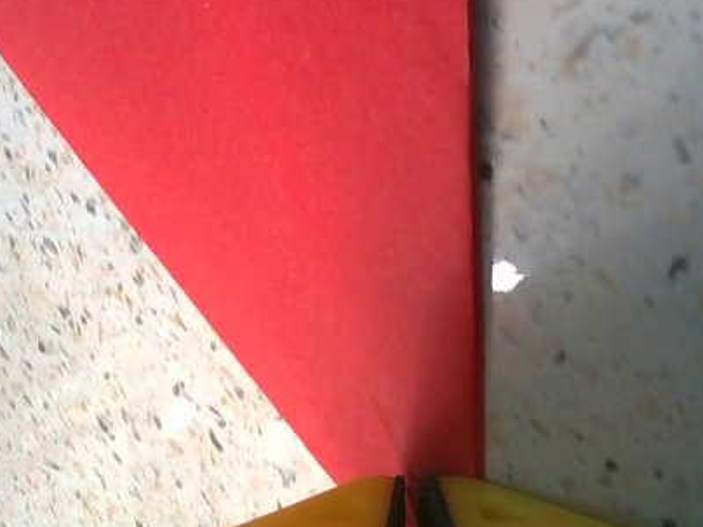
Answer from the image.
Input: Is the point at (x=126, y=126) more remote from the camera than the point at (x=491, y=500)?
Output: Yes.
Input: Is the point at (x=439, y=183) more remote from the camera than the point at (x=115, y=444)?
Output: No.
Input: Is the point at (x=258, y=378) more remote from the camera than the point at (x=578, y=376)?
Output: Yes.
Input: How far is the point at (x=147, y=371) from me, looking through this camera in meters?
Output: Approximately 0.131 m.
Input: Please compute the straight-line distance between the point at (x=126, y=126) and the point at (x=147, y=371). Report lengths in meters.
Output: Approximately 0.049 m.
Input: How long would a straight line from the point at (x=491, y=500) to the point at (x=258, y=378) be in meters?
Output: Approximately 0.042 m.
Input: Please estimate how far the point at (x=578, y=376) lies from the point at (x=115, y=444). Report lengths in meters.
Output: Approximately 0.109 m.
